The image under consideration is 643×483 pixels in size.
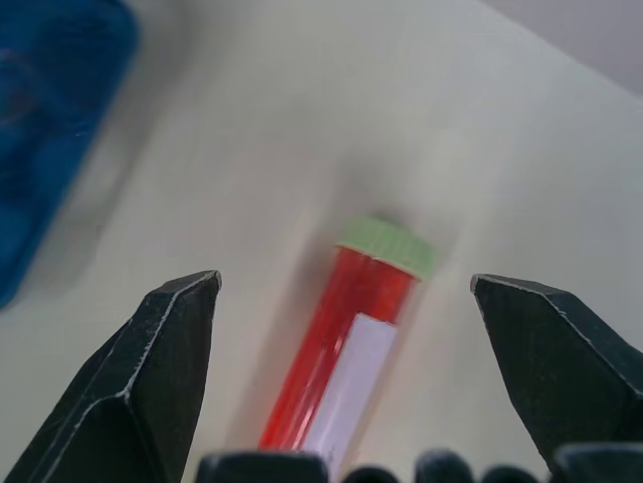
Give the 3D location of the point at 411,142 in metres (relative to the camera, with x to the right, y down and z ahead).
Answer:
(0.039, -0.041, 0.163)

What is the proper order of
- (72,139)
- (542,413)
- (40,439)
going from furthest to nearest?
1. (72,139)
2. (542,413)
3. (40,439)

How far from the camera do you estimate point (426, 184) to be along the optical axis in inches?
6.37

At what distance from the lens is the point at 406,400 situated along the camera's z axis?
0.501 ft

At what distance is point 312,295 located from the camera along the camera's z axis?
0.154 meters

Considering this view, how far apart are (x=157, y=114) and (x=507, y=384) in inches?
5.87

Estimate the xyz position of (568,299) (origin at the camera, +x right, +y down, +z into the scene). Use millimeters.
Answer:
(48, 11, 74)

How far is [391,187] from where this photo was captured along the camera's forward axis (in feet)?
0.526

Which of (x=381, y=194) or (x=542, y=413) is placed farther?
(x=381, y=194)

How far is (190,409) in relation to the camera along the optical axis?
76 millimetres

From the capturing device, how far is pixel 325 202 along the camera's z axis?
15.8 cm

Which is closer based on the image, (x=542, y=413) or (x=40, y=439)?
(x=40, y=439)

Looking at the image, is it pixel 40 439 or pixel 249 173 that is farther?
pixel 249 173

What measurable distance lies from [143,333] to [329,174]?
0.108m

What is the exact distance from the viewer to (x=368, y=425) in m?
0.152

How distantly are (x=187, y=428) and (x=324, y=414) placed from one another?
0.272 ft

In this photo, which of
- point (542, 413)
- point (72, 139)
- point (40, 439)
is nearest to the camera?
point (40, 439)

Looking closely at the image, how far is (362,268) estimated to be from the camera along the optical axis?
152 millimetres

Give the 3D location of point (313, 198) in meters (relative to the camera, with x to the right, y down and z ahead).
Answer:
(-0.001, -0.017, 0.158)

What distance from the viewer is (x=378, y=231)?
15.5 centimetres

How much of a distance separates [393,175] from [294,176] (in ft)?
0.131

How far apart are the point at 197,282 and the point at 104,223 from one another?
8.4cm

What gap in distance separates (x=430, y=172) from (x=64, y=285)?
149mm
